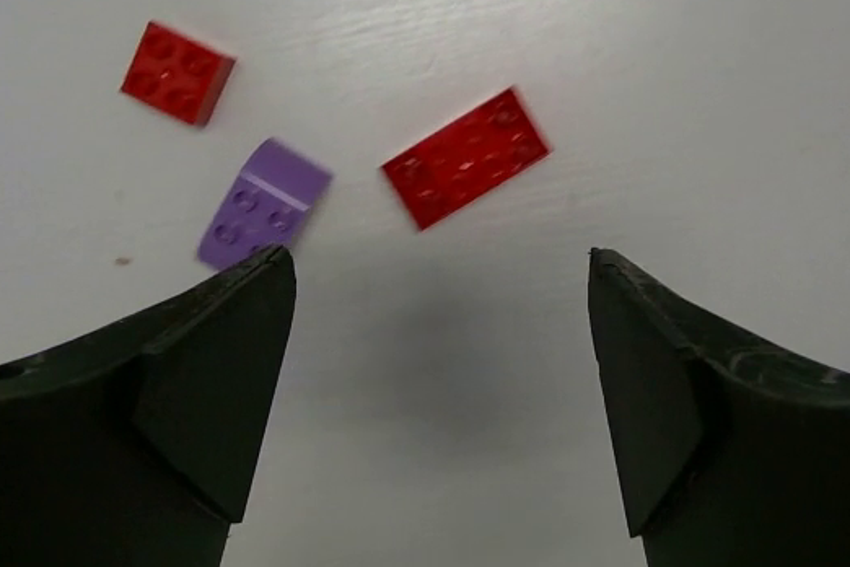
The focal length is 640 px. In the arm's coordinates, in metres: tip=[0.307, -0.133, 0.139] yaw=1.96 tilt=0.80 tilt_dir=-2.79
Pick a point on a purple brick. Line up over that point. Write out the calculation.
Purple brick: at (269, 201)
Where the gripper would land: (441, 208)
Error right in the picture ≈ -0.070 m
Error up in the picture ≈ 0.004 m
Picture right, in the arm's axes = (cos(yaw), sin(yaw)) = (cos(1.96), sin(1.96)) = (-0.379, 0.925)
Picture up, in the arm's axes = (-sin(yaw), cos(yaw)) = (-0.925, -0.379)
Move = error right · picture right + error up · picture up = -0.070 · (-0.379, 0.925) + 0.004 · (-0.925, -0.379) = (0.023, -0.066) m
New position = tip + move = (0.307, -0.133) + (0.023, -0.066) = (0.330, -0.199) m
Distance to move = √(0.023² + (-0.066)²) = 0.070 m
Lined up already (within 0.02 m)? 0.070 ≥ 0.02, so no
